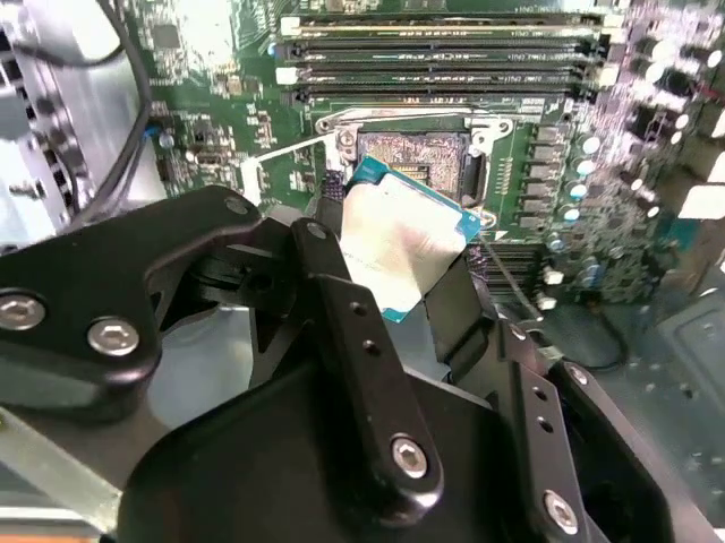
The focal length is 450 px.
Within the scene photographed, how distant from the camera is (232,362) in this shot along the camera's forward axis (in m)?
0.26

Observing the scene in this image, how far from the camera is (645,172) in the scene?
24.2 cm

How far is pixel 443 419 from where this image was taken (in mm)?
81

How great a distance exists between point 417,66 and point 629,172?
0.13 meters

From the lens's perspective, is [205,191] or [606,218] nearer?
[205,191]

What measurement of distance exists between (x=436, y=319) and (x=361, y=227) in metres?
0.04

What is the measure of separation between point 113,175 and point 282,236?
14.0 centimetres

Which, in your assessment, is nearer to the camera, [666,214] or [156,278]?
[156,278]

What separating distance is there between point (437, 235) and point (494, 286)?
159 mm

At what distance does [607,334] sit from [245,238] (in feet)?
0.84

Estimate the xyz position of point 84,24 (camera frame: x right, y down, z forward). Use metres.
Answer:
(-0.141, -0.125, 0.227)

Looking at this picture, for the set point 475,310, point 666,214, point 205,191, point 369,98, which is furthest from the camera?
point 666,214

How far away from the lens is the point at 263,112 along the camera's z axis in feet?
0.77

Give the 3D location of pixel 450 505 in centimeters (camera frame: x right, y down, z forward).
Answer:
(1.3, 3.5, 6.6)

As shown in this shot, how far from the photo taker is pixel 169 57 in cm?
22.2

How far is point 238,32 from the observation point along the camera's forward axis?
21.4cm

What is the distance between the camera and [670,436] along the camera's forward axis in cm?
21.6

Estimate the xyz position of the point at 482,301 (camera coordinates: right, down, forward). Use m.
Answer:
(0.035, 0.009, 0.130)

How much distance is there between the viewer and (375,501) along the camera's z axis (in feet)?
0.19

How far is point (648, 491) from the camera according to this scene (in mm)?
83

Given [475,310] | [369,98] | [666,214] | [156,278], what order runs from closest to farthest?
1. [156,278]
2. [475,310]
3. [369,98]
4. [666,214]

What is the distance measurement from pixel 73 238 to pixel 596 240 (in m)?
0.28
